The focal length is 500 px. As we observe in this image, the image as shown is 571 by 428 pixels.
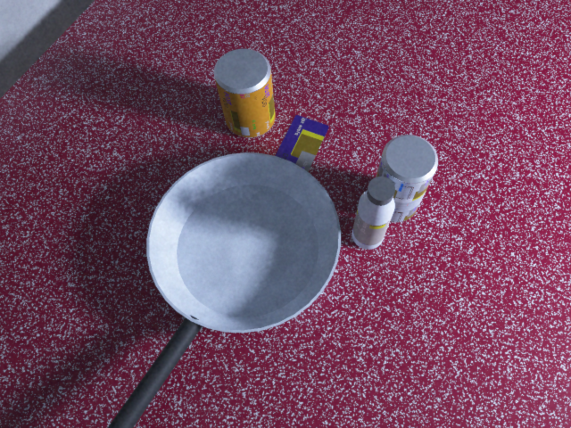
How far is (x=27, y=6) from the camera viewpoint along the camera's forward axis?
849 millimetres

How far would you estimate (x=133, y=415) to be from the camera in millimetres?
528

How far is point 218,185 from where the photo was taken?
693 mm

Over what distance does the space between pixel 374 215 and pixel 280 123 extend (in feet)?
0.822

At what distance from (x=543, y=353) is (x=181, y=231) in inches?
19.11

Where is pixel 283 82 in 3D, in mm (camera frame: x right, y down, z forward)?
(-3, -204, 778)

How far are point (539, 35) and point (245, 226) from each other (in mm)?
582

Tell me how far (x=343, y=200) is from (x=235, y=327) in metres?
0.230

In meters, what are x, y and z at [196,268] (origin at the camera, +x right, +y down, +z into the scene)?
(-0.114, 0.071, 0.653)

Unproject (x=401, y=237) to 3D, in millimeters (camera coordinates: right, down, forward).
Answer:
(157, 32, 664)

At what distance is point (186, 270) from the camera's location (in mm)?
653

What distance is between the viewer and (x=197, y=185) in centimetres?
67.9

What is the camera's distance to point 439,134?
0.730 metres

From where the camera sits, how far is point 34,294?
65.2 centimetres

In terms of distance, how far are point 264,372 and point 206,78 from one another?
45.0 cm

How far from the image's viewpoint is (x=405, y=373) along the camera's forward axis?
593mm

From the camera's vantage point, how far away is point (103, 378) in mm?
606

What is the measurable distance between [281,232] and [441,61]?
0.387 meters
